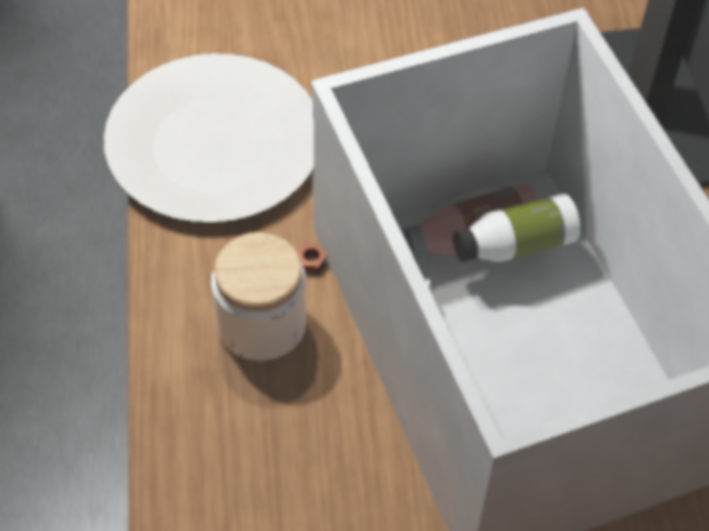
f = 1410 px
the plate at column 210, row 137 → the jar at column 259, row 297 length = 28cm
the spot at column 424, row 145 → the spot at column 162, row 177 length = 28cm
the spot at column 609, row 510 → the spot at column 555, row 506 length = 8cm
the spot at column 682, row 95 → the spot at column 191, row 127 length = 52cm
the plate at column 210, row 137 distance from lens = 144cm
the spot at column 162, row 177 depth (from camera) = 141cm
depth to the jar at column 259, row 297 = 122cm
the spot at column 609, row 510 camera depth = 119cm
